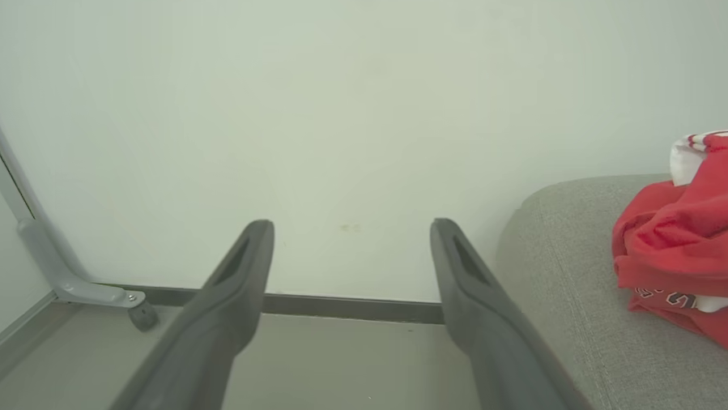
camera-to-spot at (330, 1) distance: 49.6 cm
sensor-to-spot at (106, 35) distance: 57.6 cm
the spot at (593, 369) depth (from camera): 26.5 cm
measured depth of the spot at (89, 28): 57.7 cm
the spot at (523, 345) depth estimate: 7.1 cm
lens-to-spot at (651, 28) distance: 43.8 cm
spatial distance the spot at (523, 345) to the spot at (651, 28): 52.0 cm
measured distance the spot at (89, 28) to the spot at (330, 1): 36.8 cm
